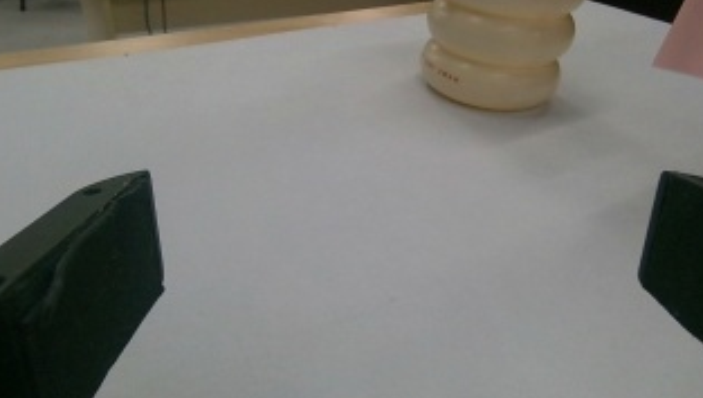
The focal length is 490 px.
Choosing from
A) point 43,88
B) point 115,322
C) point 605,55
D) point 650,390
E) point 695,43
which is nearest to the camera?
point 115,322

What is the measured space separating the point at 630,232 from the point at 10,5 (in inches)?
127.64

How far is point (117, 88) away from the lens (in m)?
0.330

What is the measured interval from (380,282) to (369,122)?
14.2cm

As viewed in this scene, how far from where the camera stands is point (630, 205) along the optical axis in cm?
26.2

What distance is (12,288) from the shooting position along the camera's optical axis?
0.183 feet

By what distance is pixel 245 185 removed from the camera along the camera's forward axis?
0.250 m

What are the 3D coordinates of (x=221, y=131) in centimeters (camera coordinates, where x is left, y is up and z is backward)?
(7.9, 4.1, -29.3)

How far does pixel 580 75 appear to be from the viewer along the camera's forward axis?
41.6 centimetres

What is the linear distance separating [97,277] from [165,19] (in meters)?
1.575

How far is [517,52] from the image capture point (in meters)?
0.315

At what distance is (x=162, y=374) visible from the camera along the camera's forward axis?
16.1cm

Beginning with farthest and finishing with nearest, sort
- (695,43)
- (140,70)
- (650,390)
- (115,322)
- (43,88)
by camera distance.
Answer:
(140,70) → (43,88) → (695,43) → (650,390) → (115,322)

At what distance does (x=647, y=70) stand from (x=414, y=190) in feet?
1.040

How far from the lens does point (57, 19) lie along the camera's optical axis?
240.7 cm

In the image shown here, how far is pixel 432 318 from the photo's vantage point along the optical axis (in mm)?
189

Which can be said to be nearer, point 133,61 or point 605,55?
point 133,61

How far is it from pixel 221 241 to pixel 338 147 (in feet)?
0.333

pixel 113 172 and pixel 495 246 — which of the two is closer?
pixel 495 246

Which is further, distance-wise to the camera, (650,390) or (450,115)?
(450,115)

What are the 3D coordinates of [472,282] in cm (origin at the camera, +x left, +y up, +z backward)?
(-5.1, -3.5, -20.6)

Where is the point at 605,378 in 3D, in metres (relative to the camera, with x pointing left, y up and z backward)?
(-0.089, -0.063, -0.173)

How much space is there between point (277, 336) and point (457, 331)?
67 mm
